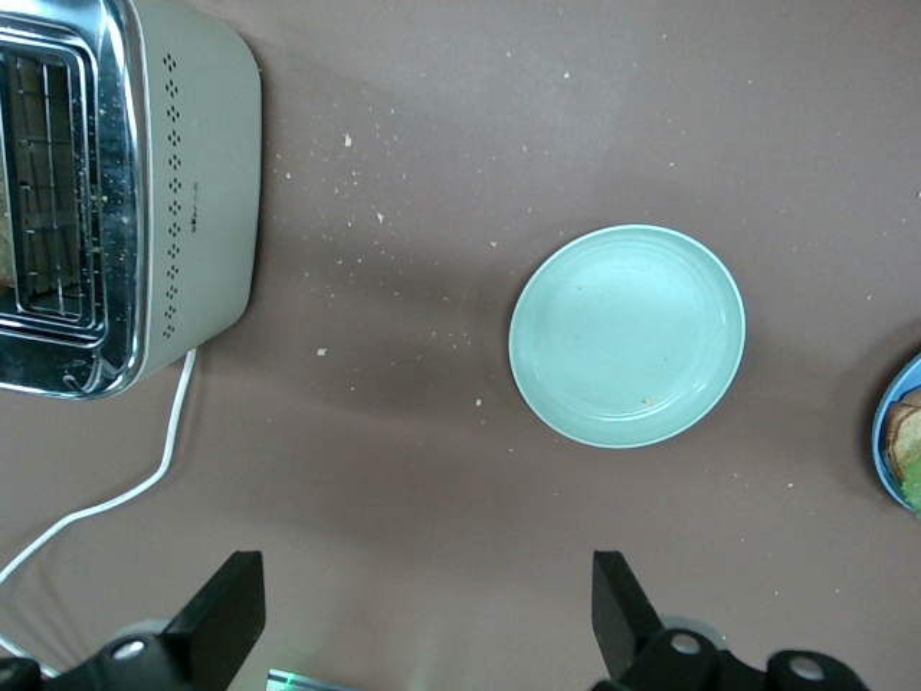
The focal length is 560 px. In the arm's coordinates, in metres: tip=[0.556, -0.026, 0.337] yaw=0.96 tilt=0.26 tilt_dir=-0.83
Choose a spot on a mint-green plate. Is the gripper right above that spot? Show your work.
Mint-green plate: at (628, 331)
Where the gripper would land: (475, 290)
Gap right in the picture ≈ 0.134 m
Gap up in the picture ≈ -0.038 m
Picture right, in the arm's axes = (cos(yaw), sin(yaw)) = (cos(0.96), sin(0.96)) = (0.574, 0.819)
Picture up, in the arm's axes = (-sin(yaw), cos(yaw)) = (-0.819, 0.574)
Move = gap right · picture right + gap up · picture up = 0.134 · (0.574, 0.819) + (-0.038) · (-0.819, 0.574) = (0.108, 0.088) m
New position = tip + move = (0.556, -0.026) + (0.108, 0.088) = (0.664, 0.062) m
Length of the move = √(0.108² + 0.088²) = 0.139 m
Lined up (within 0.02 m)? 0.139 ≥ 0.02, so no
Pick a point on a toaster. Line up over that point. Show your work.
Toaster: at (133, 100)
Where the gripper would land: (475, 290)
Gap right in the picture ≈ -0.166 m
Gap up in the picture ≈ 0.144 m
Picture right, in the arm's axes = (cos(yaw), sin(yaw)) = (cos(0.96), sin(0.96)) = (0.574, 0.819)
Picture up, in the arm's axes = (-sin(yaw), cos(yaw)) = (-0.819, 0.574)
Move = gap right · picture right + gap up · picture up = -0.166 · (0.574, 0.819) + 0.144 · (-0.819, 0.574) = (-0.213, -0.053) m
New position = tip + move = (0.556, -0.026) + (-0.213, -0.053) = (0.343, -0.079) m
Length of the move = √((-0.213)² + (-0.053)²) = 0.219 m
Already lined up (within 0.02 m)? 0.219 ≥ 0.02, so no
